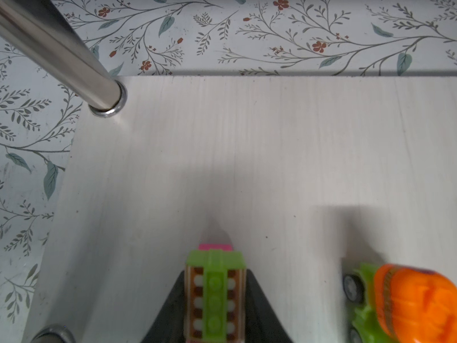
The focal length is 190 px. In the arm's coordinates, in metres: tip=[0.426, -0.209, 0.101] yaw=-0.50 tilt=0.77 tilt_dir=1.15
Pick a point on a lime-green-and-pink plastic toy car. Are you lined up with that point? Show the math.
Lime-green-and-pink plastic toy car: pixel (214, 296)
Going straight down, the gripper lands at: (213, 283)
Gap right in the picture ≈ 0.002 m
Gap up in the picture ≈ -0.001 m
Picture right, in the arm's axes = (cos(yaw), sin(yaw)) = (cos(-0.50), sin(-0.50)) = (0.878, -0.479)
Picture up, in the arm's axes = (-sin(yaw), cos(yaw)) = (0.479, 0.878)
Move = gap right * picture right + gap up * picture up = 0.002 * (0.878, -0.479) + (-0.001) * (0.479, 0.878) = (0.001, -0.002) m
New position = tip + move = (0.426, -0.209) + (0.001, -0.002) = (0.427, -0.211) m
Length of the move = sqrt(0.001^2 + (-0.002)^2) = 0.002 m
Lined up (within 0.02 m)? 0.002 < 0.02, so yes
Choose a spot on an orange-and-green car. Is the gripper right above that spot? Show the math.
Orange-and-green car: pixel (415, 303)
Going straight down, the gripper lands at: (213, 283)
Gap right in the picture ≈ 0.080 m
Gap up in the picture ≈ -0.003 m
Picture right, in the arm's axes = (cos(yaw), sin(yaw)) = (cos(-0.50), sin(-0.50)) = (0.878, -0.479)
Picture up, in the arm's axes = (-sin(yaw), cos(yaw)) = (0.479, 0.878)
Move = gap right * picture right + gap up * picture up = 0.080 * (0.878, -0.479) + (-0.003) * (0.479, 0.878) = (0.069, -0.041) m
New position = tip + move = (0.426, -0.209) + (0.069, -0.041) = (0.495, -0.250) m
Length of the move = sqrt(0.069^2 + (-0.041)^2) = 0.080 m
Lined up (within 0.02 m)? 0.080 >= 0.02, so no
